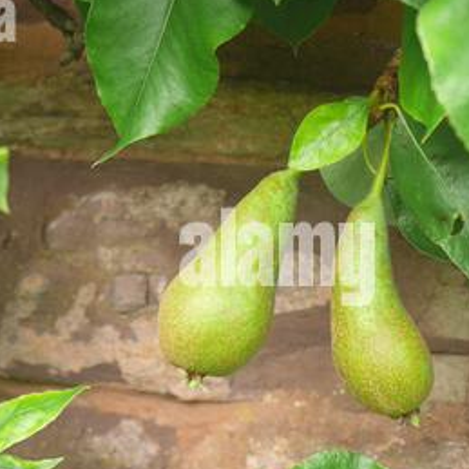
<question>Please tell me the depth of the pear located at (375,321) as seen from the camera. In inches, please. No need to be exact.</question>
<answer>Approximately 30in.</answer>
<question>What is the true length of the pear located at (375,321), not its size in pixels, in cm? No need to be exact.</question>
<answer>About 9cm, I think.</answer>
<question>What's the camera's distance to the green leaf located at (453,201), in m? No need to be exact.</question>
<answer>That's 0.76m.</answer>
